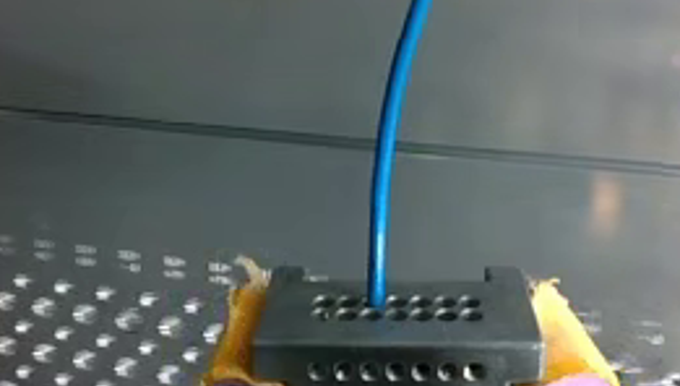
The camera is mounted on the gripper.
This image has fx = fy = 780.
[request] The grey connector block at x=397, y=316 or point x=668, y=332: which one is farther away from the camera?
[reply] point x=668, y=332
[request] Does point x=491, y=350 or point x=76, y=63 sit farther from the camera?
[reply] point x=76, y=63
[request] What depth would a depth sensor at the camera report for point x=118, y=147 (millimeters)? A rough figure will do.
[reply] roughly 316 millimeters
